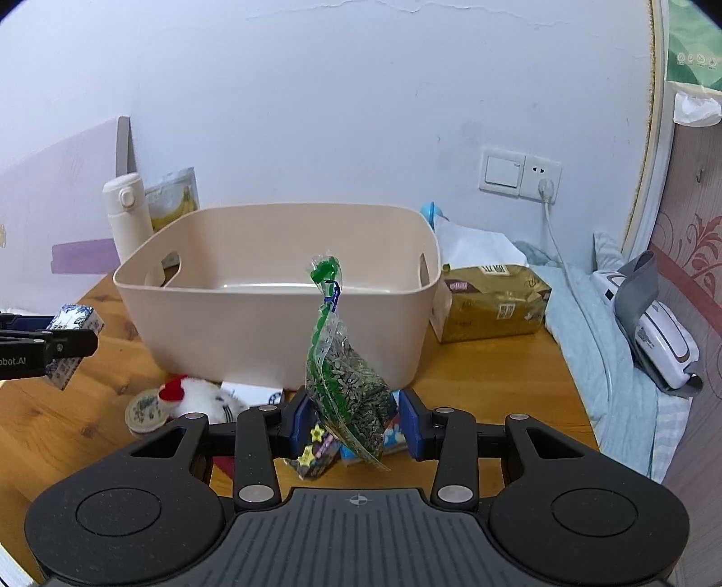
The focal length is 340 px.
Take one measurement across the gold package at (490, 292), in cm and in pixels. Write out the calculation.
True span ≈ 8.1 cm
Edges: (490, 265), (491, 337)
Span in the image = √((491 - 490)² + (337 - 265)²) = 72 px
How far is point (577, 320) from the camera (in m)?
0.387
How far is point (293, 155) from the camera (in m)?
0.608
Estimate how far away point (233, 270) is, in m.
0.441
